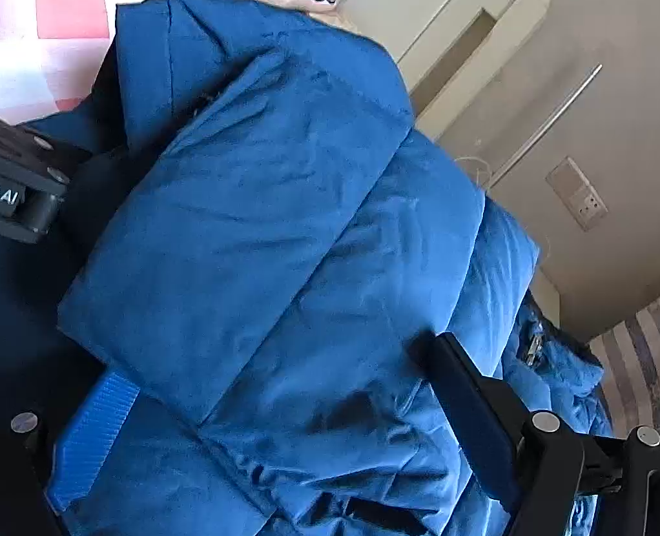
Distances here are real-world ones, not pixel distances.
Say how far the spot at pixel 391,439 is from the spot at pixel 14,365.
=> 0.114 meters
How far off is the spot at pixel 6,399 from whoever took this picture?
=> 0.085 meters
How far is the spot at pixel 391,439 from where the picture was taken?
=> 0.103 meters
How far is the spot at pixel 399,307 from where the picture was taken?
=> 0.118 meters
camera to the spot at pixel 14,365 distance pls
=> 0.091 meters
How far back from the lens is the spot at pixel 202,464?
=> 0.098 meters
What's the depth of the spot at pixel 301,377 in this frame?
=> 0.101 meters
what depth is the spot at pixel 320,360 at
=> 0.104 meters
